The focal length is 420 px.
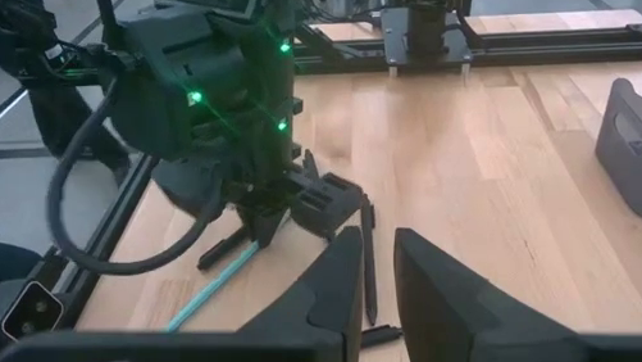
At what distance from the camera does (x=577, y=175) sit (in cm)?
43.3

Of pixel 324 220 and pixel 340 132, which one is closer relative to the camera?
pixel 324 220

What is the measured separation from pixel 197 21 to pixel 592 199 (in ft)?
1.30

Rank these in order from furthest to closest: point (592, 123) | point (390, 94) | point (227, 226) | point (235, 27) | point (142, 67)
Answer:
point (390, 94) → point (592, 123) → point (227, 226) → point (235, 27) → point (142, 67)

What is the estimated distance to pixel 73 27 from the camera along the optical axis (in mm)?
3180

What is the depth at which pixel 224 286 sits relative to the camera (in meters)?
0.37

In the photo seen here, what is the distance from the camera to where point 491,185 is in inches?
17.11

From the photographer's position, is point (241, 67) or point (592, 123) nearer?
point (241, 67)

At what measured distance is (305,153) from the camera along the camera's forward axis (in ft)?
1.64

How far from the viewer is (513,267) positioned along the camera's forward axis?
356mm

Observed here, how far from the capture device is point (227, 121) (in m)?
0.28

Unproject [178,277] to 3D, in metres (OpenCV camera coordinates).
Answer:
(-0.129, 0.088, 0.386)

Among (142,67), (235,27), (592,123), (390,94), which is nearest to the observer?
(142,67)

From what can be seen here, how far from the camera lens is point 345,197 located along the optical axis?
31.3 cm

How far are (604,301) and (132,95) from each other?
377 mm

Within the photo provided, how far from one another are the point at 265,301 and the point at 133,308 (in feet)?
0.38

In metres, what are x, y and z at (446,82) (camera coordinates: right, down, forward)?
(0.184, -0.143, 0.599)

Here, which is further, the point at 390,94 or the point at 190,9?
the point at 390,94

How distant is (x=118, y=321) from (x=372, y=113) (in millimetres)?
374

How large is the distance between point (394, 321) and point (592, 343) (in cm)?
31.3

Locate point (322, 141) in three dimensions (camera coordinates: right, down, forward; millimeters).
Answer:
(2, -49, 520)

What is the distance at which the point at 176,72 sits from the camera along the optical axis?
0.24 meters
